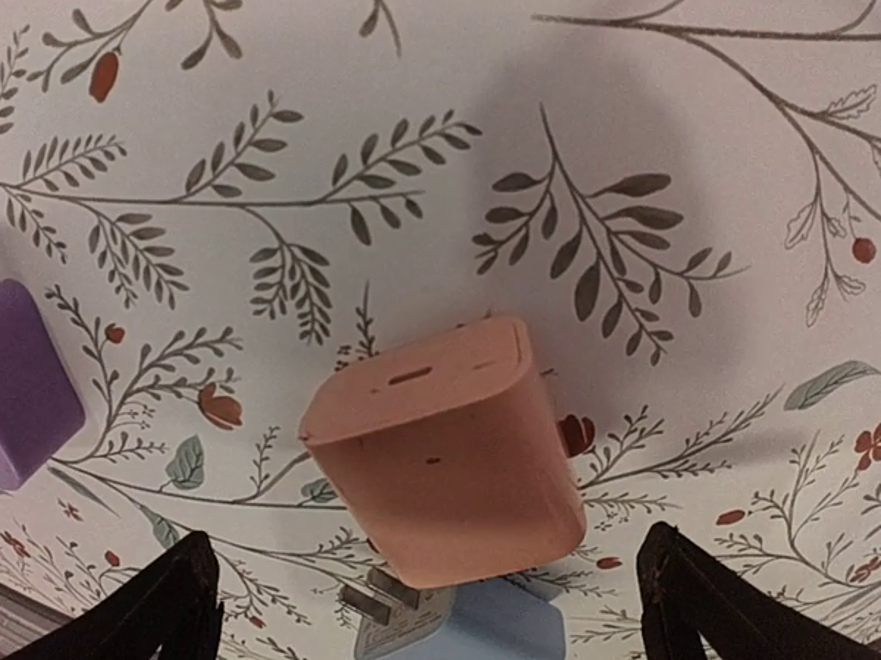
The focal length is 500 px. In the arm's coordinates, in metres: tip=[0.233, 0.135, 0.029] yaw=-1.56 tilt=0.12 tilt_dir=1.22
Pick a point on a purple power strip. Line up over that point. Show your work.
Purple power strip: at (16, 409)
Spot straight below the gripper: (428, 563)
Gap right in the picture ≈ -0.103 m
Gap up in the picture ≈ 0.026 m
Picture right, in the arm's axes = (cos(yaw), sin(yaw)) = (cos(-1.56), sin(-1.56)) = (0.011, -1.000)
Picture up, in the arm's axes = (-sin(yaw), cos(yaw)) = (1.000, 0.011)
Move = gap right · picture right + gap up · picture up = -0.103 · (0.011, -1.000) + 0.026 · (1.000, 0.011) = (0.025, 0.103) m
Target = tip + move = (0.233, 0.135) + (0.025, 0.103) = (0.258, 0.238) m
Length of the move = √(0.025² + 0.103²) = 0.106 m
Lined up before the move (within 0.02 m)? 0.106 ≥ 0.02, so no
